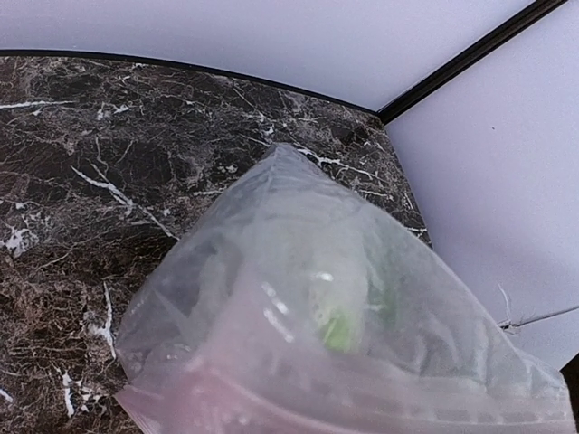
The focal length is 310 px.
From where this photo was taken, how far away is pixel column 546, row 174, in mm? 470
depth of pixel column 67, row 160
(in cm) 26.3
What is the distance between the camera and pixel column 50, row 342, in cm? 19.9
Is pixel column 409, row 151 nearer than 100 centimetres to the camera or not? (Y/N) Y
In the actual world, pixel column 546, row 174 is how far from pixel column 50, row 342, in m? 0.814
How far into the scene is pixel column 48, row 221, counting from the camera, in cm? 23.3
